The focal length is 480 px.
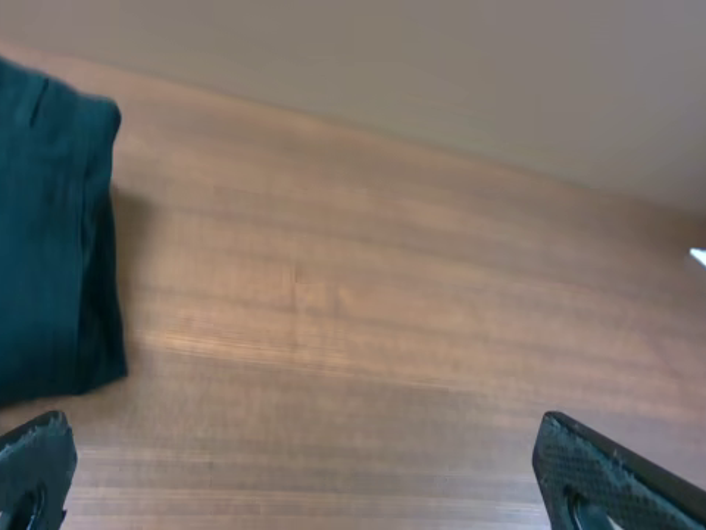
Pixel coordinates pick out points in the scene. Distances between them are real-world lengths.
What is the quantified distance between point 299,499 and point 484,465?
0.131 m

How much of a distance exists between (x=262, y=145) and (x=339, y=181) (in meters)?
0.093

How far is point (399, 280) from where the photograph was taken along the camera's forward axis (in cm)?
42.9

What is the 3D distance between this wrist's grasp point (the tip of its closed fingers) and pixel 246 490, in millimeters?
187

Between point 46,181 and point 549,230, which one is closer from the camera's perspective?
point 46,181

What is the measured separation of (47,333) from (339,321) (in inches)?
8.15

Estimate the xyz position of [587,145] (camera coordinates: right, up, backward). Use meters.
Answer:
(0.319, 0.164, -0.684)

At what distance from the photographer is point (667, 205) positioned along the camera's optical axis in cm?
78.1

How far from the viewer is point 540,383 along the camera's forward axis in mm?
399

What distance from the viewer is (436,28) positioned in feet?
1.787

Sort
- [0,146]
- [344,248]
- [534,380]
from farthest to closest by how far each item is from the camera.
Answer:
[344,248] → [534,380] → [0,146]

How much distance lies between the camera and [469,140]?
0.655m

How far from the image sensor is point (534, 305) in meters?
0.476

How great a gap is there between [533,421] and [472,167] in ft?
1.256

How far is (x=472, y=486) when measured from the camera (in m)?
0.307

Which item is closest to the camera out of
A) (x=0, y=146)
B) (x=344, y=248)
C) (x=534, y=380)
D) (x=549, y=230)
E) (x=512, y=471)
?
(x=0, y=146)

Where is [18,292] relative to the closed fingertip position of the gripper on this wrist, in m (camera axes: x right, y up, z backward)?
(-0.145, 0.021, -0.111)

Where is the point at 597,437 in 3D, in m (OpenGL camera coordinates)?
(0.040, -0.029, -0.083)

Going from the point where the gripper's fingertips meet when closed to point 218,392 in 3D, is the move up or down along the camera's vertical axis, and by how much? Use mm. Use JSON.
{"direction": "down", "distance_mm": 45}

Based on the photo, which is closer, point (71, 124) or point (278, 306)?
point (71, 124)

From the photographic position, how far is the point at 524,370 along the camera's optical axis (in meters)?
0.402

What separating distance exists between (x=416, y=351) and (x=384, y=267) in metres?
0.091

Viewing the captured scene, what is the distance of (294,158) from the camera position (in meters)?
0.518

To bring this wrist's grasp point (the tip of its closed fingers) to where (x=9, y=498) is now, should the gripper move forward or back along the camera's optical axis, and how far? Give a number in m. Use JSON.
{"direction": "back", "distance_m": 0.024}

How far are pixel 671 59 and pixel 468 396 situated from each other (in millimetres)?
518

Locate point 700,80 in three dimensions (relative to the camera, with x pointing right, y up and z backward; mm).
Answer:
(430, 230, -633)

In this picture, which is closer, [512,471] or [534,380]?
[512,471]
